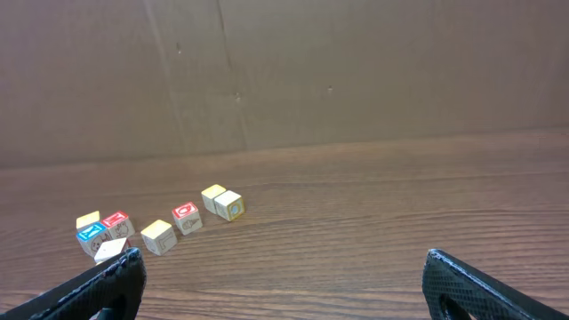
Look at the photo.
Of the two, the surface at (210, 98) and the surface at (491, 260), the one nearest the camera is the surface at (491, 260).
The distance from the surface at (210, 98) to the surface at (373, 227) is 41.7 cm.
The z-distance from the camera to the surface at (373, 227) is 36.9 cm.
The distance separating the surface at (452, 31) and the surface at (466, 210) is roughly 32.3 cm.
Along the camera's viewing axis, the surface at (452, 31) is 50.1 cm out.
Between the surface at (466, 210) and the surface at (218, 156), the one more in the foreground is the surface at (466, 210).
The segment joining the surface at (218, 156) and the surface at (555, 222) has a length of 55.3 cm.
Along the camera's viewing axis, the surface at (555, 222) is 33.3 cm out.
